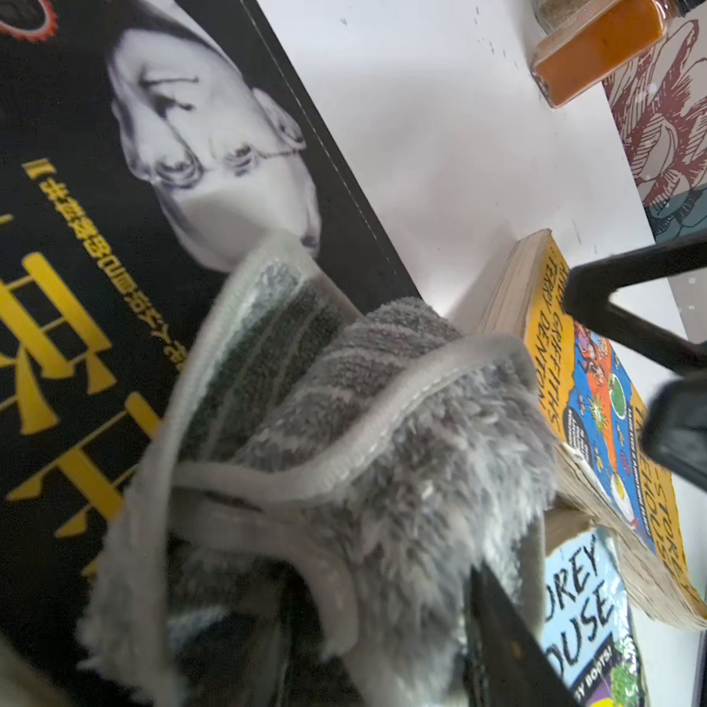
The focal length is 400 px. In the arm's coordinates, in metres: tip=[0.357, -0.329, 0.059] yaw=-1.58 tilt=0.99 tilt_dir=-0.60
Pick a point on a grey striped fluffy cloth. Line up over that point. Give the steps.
Grey striped fluffy cloth: pixel (373, 477)
Where the gripper would land: (310, 553)
Gap right in the image ≈ -0.018 m (measured in the arm's xy plane; from this camera angle, the point appears right of the landing spot)
Gap up in the image ≈ 0.020 m
Image right, in the arm's axes = (cos(yaw), sin(yaw)) = (cos(-1.58), sin(-1.58)) = (-0.009, -1.000)
Image up, in the arm's axes = (-sin(yaw), cos(yaw)) = (1.000, -0.009)
Move = gap right × image right + gap up × image up = -0.018 × (-0.009, -1.000) + 0.020 × (1.000, -0.009) = (0.020, 0.018) m
Target = tip + move = (0.357, -0.329) + (0.020, 0.018) = (0.377, -0.311) m
Distance to move = √(0.020² + 0.018²) = 0.027 m
Already lined up (within 0.02 m)? 0.027 ≥ 0.02, so no
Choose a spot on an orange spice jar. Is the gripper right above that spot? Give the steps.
Orange spice jar: pixel (608, 30)
Where the gripper would land: (310, 553)
Gap right in the image ≈ 0.198 m
Gap up in the image ≈ 0.308 m
Image right, in the arm's axes = (cos(yaw), sin(yaw)) = (cos(-1.58), sin(-1.58)) = (-0.009, -1.000)
Image up, in the arm's axes = (-sin(yaw), cos(yaw)) = (1.000, -0.009)
Move = gap right × image right + gap up × image up = 0.198 × (-0.009, -1.000) + 0.308 × (1.000, -0.009) = (0.306, -0.201) m
Target = tip + move = (0.357, -0.329) + (0.306, -0.201) = (0.663, -0.530) m
Distance to move = √(0.306² + (-0.201)²) = 0.366 m
Lined up (within 0.02 m)? 0.366 ≥ 0.02, so no
